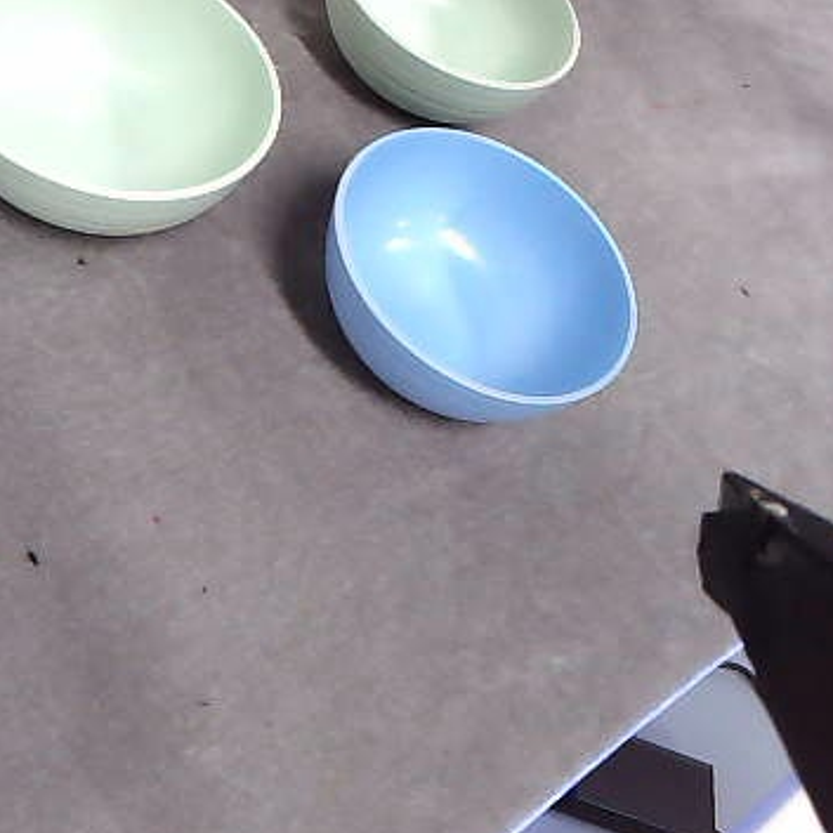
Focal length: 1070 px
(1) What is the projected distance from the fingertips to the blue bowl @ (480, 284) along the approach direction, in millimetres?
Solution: 349
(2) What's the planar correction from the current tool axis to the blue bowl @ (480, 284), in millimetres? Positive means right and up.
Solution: [+59, -94]
